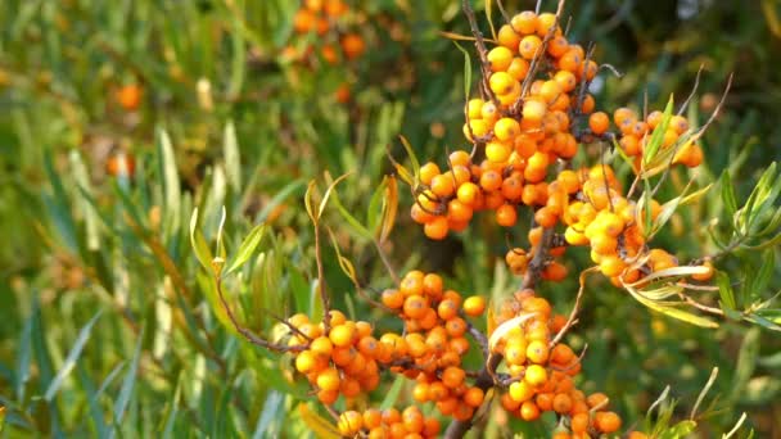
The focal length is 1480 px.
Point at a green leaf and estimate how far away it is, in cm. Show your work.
Position in the image: (168, 184)
Edge pixels: (163, 130), (174, 234)
Size in the image = sqrt((174 - 163)^2 + (234 - 130)^2) = 105 px
Physical size: about 4.5 cm
Distance = focal length * physical size / size in the image = 1480 * 4.5 / 105 = 63.4 cm
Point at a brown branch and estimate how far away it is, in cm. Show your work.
Position in the image: (321, 281)
Edge pixels: (315, 221), (326, 333)
Size in the image = sqrt((326 - 315)^2 + (333 - 221)^2) = 113 px
Physical size: about 3.5 cm
Distance = focal length * physical size / size in the image = 1480 * 3.5 / 113 = 45.8 cm
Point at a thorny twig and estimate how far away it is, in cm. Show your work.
Position in the image: (696, 132)
Edge pixels: (651, 197), (731, 73)
Size in the image = sqrt((731 - 651)^2 + (197 - 73)^2) = 148 px
Physical size: about 4.5 cm
Distance = focal length * physical size / size in the image = 1480 * 4.5 / 148 = 45.0 cm
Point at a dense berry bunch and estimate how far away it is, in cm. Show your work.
Position in the image: (394, 353)
Edge pixels: (297, 369), (469, 343)
Size in the image = sqrt((469 - 297)^2 + (369 - 343)^2) = 174 px
Physical size: about 5.6 cm
Distance = focal length * physical size / size in the image = 1480 * 5.6 / 174 = 47.6 cm
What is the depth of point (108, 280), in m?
0.666
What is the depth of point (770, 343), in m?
0.792
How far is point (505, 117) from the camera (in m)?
0.462
